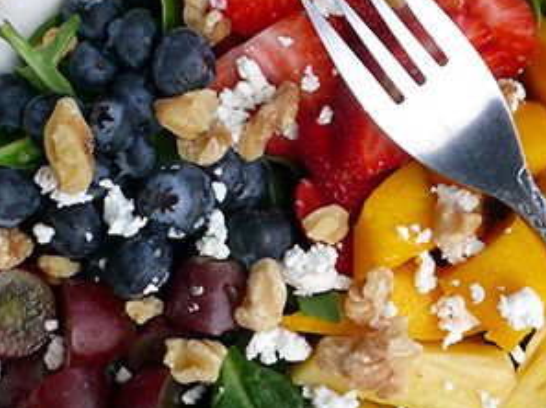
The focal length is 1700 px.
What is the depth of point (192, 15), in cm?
40.1
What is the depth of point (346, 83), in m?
0.396
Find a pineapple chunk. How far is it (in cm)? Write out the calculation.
Location: (440, 381)
Edge pixels: (293, 379), (513, 383)
Span in the image = sqrt((513 - 293)**2 + (383 - 379)**2) = 220 px
Physical span ~ 5.1 cm
Distance from the camera = focal length * physical span / span in the image = 1700 * 5.1 / 220 = 39.4 cm
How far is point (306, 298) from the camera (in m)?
0.398
